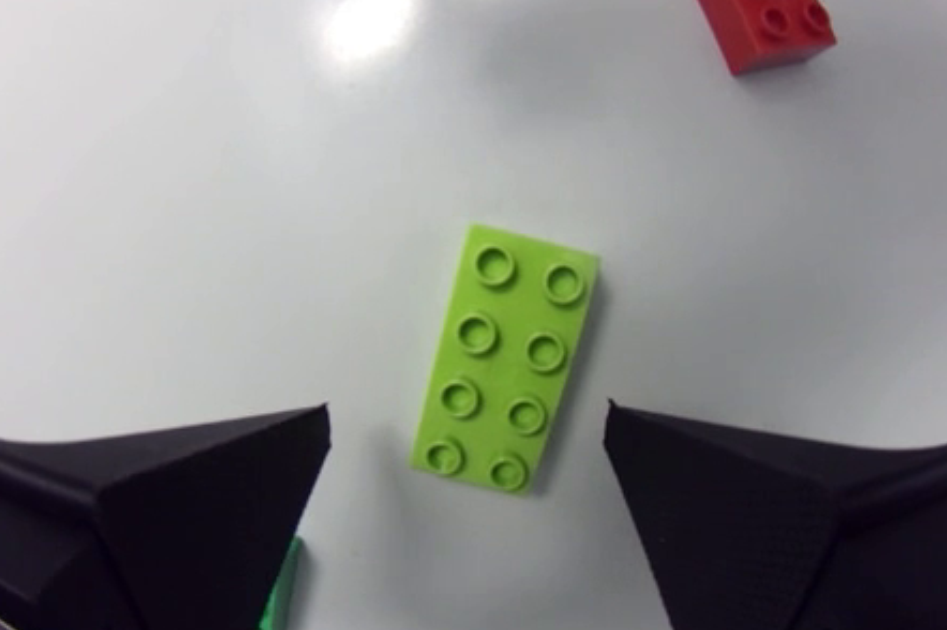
How wide is the lime green two-by-four brick at (506,356), for grasping purposes? Round it.
3 centimetres.

how far away is the red brick at (765,9) from the lime green two-by-four brick at (506,356)
Round it.
12 centimetres.

Okay, and how long is the lime green two-by-four brick at (506,356)? Round it.
6 centimetres.

What is the distance between the camera and the red brick at (765,9)? Round it.
9 centimetres.

